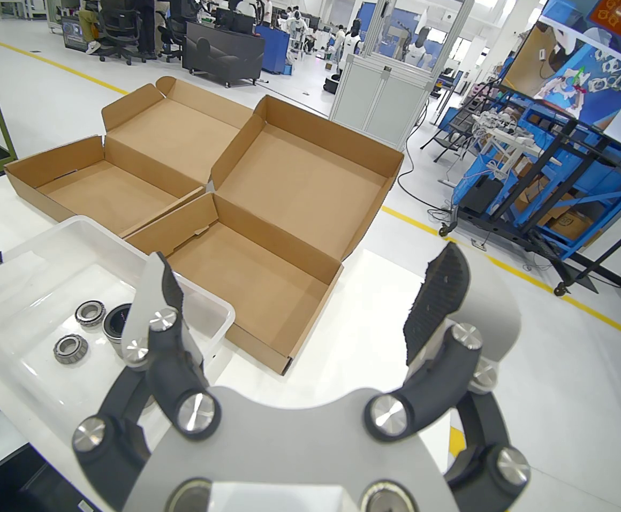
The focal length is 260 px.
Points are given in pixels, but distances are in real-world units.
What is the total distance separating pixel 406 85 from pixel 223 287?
276.2 centimetres

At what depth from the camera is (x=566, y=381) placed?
127.7cm

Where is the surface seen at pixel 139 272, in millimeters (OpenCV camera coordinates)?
(-262, 25, 382)

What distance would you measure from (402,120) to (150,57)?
3.560m

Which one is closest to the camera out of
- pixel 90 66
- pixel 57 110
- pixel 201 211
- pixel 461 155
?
pixel 201 211

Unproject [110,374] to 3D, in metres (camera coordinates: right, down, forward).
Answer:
(-0.267, 0.158, 0.331)

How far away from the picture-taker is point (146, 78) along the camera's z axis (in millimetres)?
2632

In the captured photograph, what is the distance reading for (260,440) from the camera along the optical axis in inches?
2.22

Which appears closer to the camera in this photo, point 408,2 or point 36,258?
point 36,258

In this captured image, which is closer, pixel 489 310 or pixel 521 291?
pixel 489 310

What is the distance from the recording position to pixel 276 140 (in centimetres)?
53.7

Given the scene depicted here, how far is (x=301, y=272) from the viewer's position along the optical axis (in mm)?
528

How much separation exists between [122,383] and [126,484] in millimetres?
29

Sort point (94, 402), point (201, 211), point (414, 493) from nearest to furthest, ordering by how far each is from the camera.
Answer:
point (414, 493)
point (94, 402)
point (201, 211)

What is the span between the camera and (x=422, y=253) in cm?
174.4

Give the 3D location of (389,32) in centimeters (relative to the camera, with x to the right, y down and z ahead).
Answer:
(78.9, -223.1, 233.0)

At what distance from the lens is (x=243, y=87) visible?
3.403m

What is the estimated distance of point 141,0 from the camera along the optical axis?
251.8cm

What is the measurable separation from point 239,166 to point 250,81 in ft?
13.491

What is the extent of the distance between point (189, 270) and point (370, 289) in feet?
1.180

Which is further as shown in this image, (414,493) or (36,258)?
(36,258)

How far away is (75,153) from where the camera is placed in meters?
0.524
